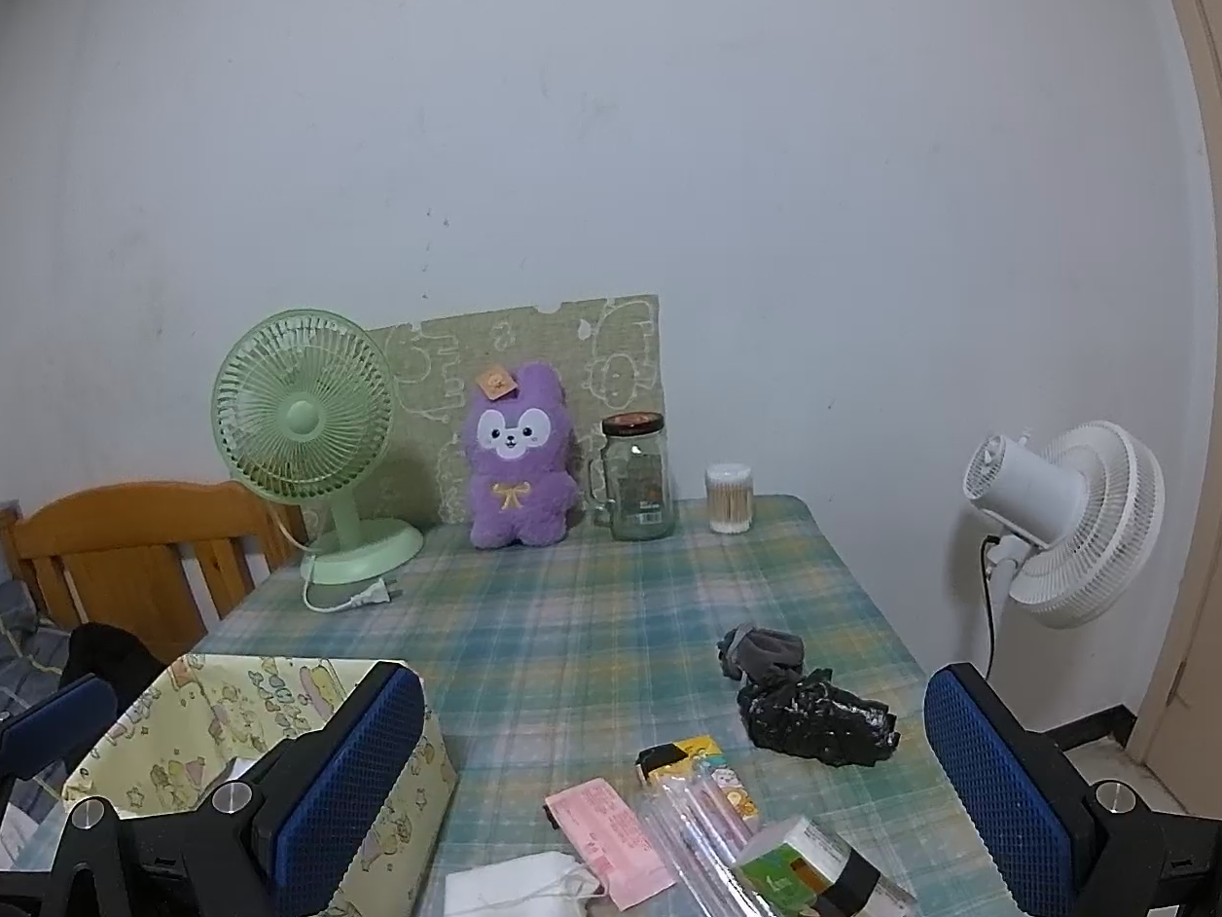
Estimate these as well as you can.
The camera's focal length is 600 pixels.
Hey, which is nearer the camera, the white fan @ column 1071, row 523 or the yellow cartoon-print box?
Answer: the yellow cartoon-print box
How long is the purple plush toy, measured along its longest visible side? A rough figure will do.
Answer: roughly 9 inches
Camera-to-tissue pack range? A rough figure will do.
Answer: roughly 8 inches
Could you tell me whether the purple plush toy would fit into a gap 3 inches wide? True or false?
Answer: false
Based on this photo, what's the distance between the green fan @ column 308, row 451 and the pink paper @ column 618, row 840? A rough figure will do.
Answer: roughly 20 inches
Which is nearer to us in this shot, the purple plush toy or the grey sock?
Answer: the grey sock
